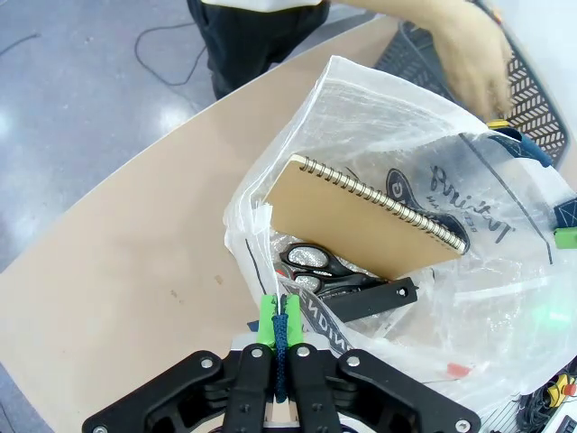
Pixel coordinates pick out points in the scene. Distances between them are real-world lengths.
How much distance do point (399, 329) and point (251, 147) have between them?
0.30 m

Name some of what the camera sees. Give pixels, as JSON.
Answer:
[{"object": "spiral notebook", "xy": [361, 221]}]

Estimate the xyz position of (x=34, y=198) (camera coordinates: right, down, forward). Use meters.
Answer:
(-1.096, -0.094, 1.110)

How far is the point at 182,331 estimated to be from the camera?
379 millimetres

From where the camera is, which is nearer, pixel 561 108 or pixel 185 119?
pixel 561 108

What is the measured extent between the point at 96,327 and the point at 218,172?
0.854 feet

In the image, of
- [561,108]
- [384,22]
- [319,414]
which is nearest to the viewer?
[319,414]

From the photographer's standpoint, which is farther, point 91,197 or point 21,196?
point 21,196

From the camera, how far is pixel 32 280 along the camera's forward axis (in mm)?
343

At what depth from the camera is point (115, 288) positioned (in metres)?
0.37

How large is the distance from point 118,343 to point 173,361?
0.250 feet

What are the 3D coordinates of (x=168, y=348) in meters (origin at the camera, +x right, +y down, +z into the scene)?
(-0.153, 0.162, 0.374)

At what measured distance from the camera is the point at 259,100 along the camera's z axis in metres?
0.42

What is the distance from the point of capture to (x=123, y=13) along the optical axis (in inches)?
47.91

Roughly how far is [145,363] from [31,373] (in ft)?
0.65

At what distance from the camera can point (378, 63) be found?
1.405ft

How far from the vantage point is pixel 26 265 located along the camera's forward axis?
1.125 ft

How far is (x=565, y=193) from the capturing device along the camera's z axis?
0.642 ft
